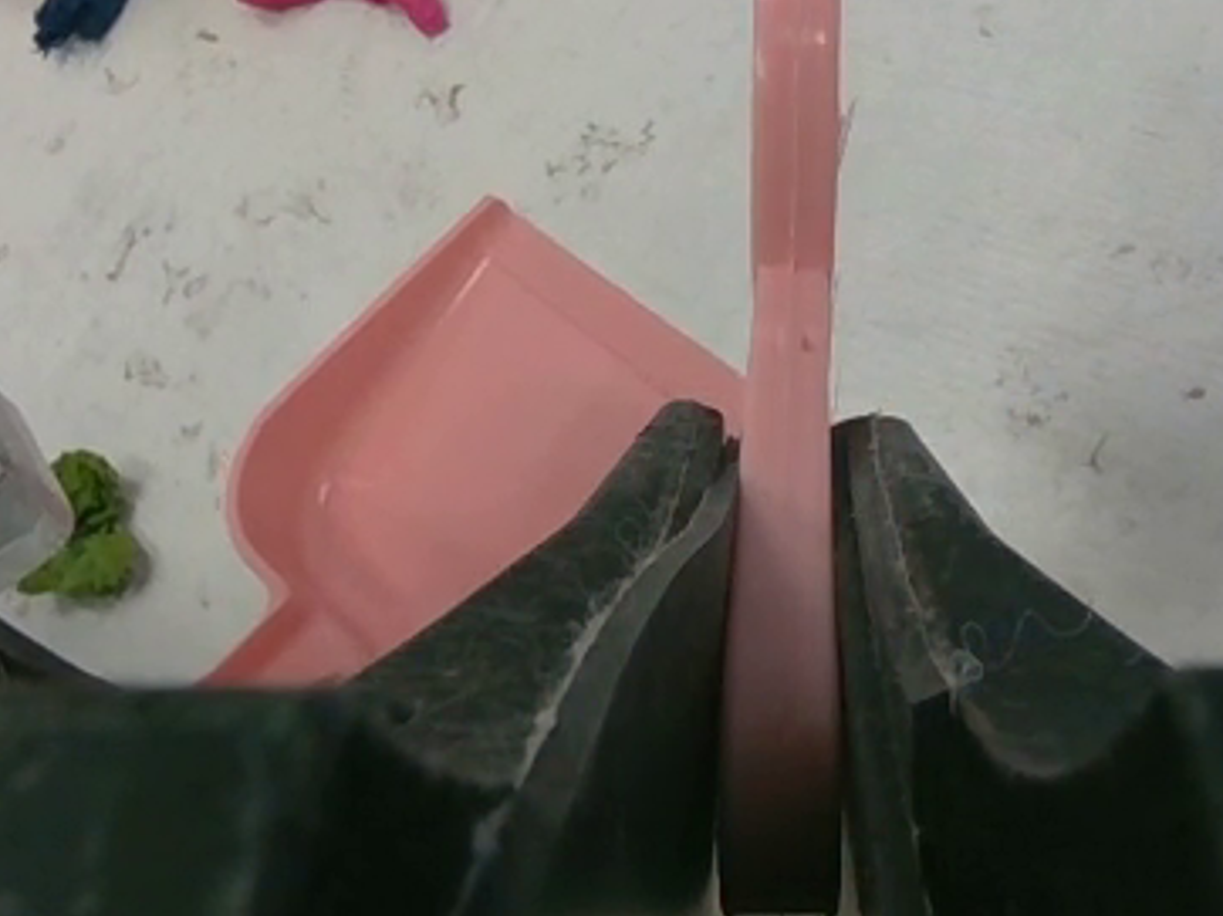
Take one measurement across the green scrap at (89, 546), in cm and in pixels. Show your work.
Actual size ≈ 4.3 cm
Edge pixels: (75, 600), (112, 466)
Apparent size = √((112 - 75)² + (600 - 466)²) = 139 px
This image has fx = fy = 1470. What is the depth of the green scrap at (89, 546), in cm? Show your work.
Depth = focal length × actual size / apparent size = 1470 × 4.3 / 139 = 45.5 cm
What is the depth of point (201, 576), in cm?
44.4
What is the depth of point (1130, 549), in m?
0.36
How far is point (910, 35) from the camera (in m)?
0.45
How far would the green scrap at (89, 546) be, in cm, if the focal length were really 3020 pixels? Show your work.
Depth = focal length × actual size / apparent size = 3020 × 4.3 / 139 = 93.4 cm
